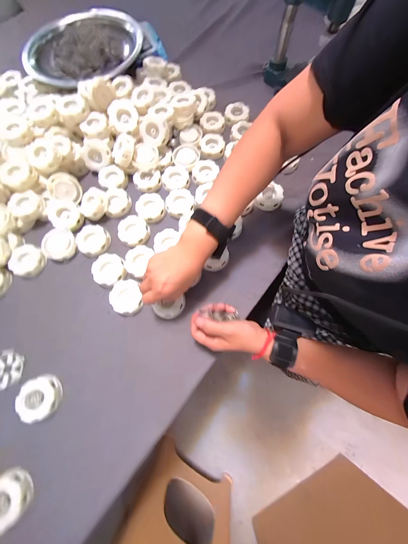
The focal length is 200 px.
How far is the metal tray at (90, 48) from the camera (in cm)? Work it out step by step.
Edges: (22, 66), (142, 31)
True size ≈ 33.7 cm
Size in pixels = √((142 − 22)² + (66 − 31)²) = 125 px
Distance = focal length × true size ÷ size in pixels = 200 × 33.7 ÷ 125 = 53.9 cm
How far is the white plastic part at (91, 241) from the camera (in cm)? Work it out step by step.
Edges: (75, 241), (110, 241)
True size ≈ 7.4 cm
Size in pixels = 110 − 75 = 35 px
Distance = focal length × true size ÷ size in pixels = 200 × 7.4 ÷ 35 = 42.3 cm
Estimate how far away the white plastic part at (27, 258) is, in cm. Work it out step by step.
Edges: (8, 261), (46, 260)
True size ≈ 7.7 cm
Size in pixels = √((46 − 8)² + (261 − 260)²) = 38 px
Distance = focal length × true size ÷ size in pixels = 200 × 7.7 ÷ 38 = 40.5 cm
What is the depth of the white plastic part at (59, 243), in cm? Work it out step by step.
Edges: (40, 246), (76, 246)
True size ≈ 7.4 cm
Size in pixels = 76 − 40 = 36 px
Distance = focal length × true size ÷ size in pixels = 200 × 7.4 ÷ 36 = 41.1 cm
